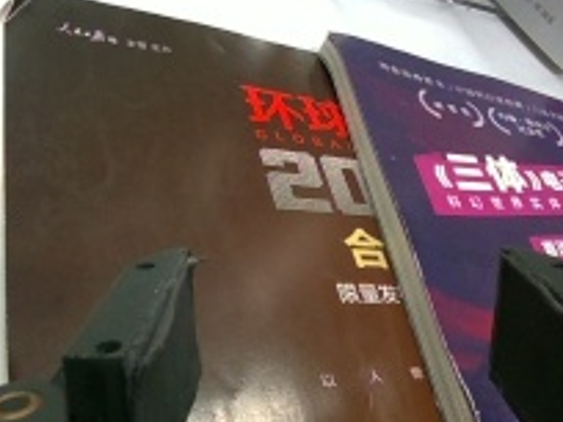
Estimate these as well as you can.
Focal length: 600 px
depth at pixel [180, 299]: 8.5cm.
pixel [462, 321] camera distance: 15.4cm.
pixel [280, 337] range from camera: 13.8cm.
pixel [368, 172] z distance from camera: 18.5cm.
